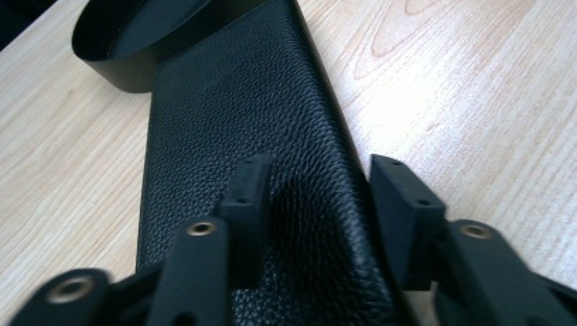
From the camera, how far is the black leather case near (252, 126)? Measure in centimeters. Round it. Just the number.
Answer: 12
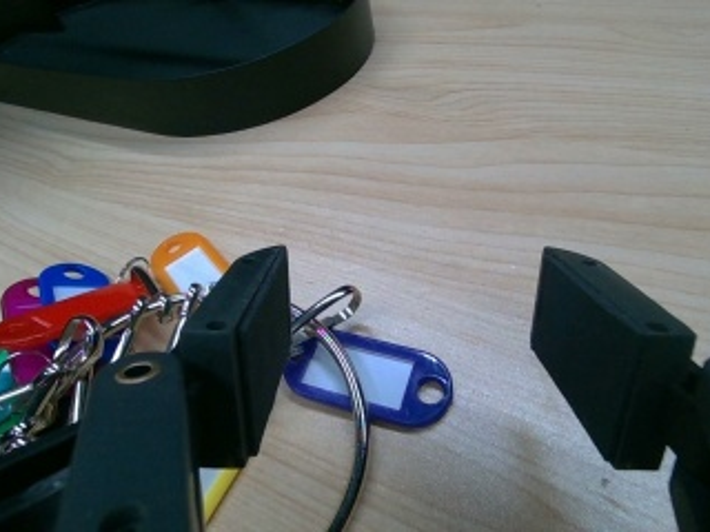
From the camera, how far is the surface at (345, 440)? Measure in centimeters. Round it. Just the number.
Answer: 12
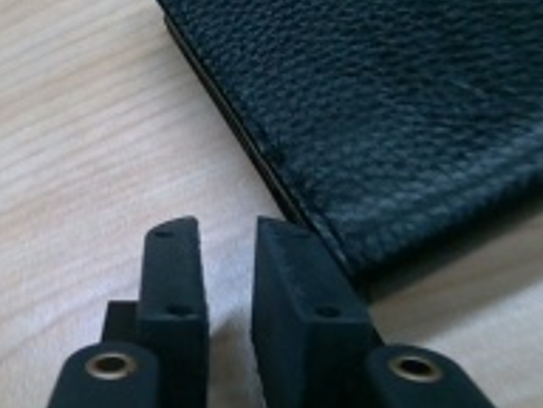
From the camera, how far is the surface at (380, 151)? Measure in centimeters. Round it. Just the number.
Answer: 11
